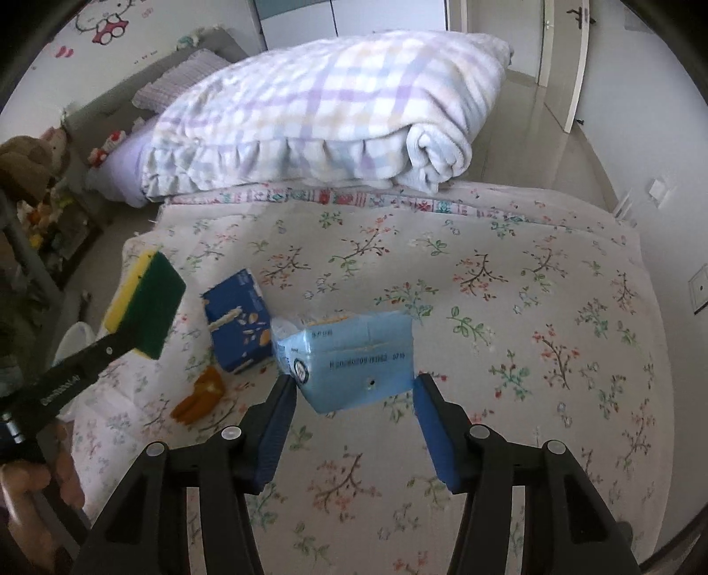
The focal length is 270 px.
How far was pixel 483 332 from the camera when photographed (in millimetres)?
216

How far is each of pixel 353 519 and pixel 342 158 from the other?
13.28 inches

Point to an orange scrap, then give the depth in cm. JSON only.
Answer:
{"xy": [198, 396], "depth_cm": 20.4}

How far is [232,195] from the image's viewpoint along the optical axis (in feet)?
1.164

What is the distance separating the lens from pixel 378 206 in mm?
309

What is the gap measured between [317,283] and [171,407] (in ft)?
0.652

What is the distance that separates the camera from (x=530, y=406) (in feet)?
0.583

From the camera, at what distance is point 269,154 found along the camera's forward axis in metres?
0.277

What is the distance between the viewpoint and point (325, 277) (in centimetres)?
26.7

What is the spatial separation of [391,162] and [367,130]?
0.043 metres

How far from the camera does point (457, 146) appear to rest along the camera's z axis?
19.7 centimetres

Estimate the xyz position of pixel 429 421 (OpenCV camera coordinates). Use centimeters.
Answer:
(2.6, 4.0, 9.0)

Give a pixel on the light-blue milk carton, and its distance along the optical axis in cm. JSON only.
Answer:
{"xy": [350, 357], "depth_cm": 9.8}

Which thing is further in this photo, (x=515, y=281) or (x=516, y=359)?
(x=515, y=281)

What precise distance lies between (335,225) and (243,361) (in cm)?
18.0

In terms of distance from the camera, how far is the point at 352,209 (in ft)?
1.020

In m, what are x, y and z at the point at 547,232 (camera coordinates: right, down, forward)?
(0.228, -0.094, 0.258)

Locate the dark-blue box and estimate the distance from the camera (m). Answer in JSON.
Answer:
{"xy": [239, 320], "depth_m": 0.227}

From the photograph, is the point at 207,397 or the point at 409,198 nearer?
the point at 207,397

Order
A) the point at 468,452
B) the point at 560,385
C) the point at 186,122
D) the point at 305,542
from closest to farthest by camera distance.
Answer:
the point at 468,452 → the point at 305,542 → the point at 560,385 → the point at 186,122
